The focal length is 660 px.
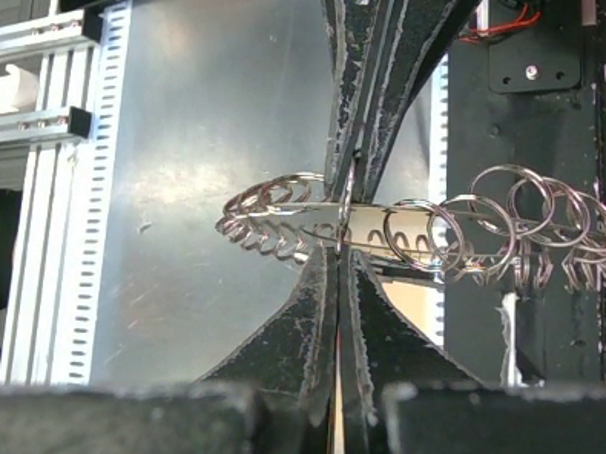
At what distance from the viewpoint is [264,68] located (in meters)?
0.619

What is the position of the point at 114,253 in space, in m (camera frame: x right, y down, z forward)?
(-0.186, 0.025, 0.673)

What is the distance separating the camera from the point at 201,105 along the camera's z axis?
64.7 centimetres

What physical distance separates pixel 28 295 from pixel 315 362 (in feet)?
2.294

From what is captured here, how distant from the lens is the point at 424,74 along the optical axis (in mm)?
159

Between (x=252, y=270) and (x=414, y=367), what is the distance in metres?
0.516

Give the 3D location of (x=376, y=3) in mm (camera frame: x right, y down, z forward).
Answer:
(16, -48, 139)

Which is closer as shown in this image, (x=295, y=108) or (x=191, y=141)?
(x=295, y=108)

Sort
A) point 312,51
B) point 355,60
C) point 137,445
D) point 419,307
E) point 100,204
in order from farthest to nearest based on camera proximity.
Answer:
point 100,204, point 312,51, point 419,307, point 355,60, point 137,445

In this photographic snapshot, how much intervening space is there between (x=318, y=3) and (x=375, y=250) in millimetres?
482

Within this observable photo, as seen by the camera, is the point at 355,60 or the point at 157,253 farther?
the point at 157,253

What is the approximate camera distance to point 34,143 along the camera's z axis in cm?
73.6

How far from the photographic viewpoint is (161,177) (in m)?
0.657

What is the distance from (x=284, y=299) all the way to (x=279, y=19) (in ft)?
0.862

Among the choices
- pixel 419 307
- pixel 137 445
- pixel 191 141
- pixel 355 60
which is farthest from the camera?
pixel 191 141

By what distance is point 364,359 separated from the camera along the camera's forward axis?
87mm

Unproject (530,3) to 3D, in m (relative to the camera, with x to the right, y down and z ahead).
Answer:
(0.176, -0.173, 0.490)

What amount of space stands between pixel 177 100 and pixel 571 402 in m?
0.658

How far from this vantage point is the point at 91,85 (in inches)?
28.36

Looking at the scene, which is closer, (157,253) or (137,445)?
(137,445)

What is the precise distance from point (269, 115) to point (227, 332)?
0.651ft

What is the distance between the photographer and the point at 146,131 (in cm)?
67.5

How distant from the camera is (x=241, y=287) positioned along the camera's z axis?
0.597 m
